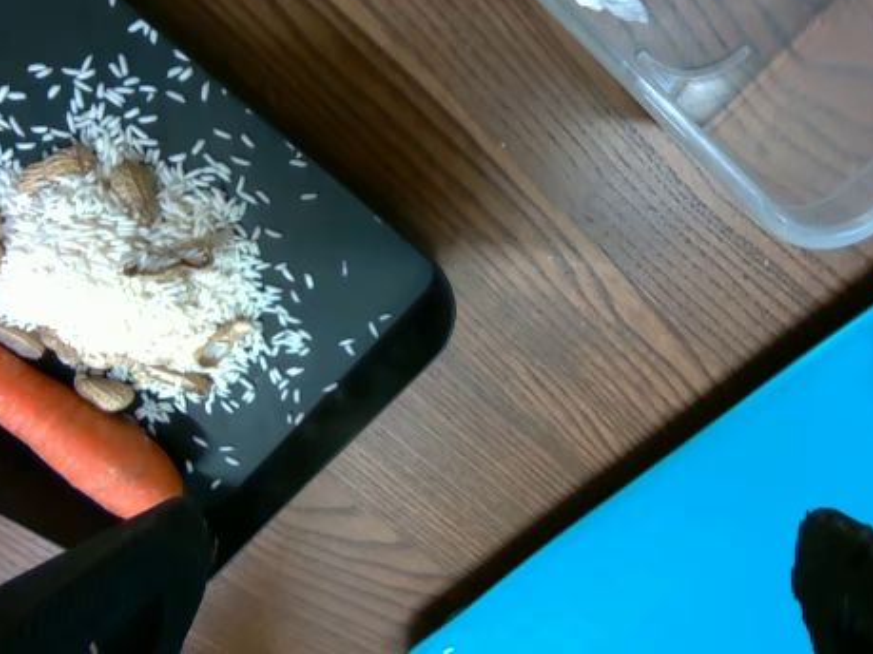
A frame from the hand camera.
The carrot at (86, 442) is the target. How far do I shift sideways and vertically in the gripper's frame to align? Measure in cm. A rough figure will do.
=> 16 cm left, 8 cm down
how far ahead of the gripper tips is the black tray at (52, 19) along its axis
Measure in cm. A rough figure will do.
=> 15 cm
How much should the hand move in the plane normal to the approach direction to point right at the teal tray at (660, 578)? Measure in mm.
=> 78 mm right, 183 mm down
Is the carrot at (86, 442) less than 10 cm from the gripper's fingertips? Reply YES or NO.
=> NO
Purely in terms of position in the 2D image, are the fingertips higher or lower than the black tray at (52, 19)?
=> lower
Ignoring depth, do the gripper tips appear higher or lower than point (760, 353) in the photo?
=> lower
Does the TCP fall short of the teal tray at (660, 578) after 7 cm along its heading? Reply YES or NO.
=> YES
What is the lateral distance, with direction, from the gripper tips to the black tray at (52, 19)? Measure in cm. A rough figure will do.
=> 15 cm left
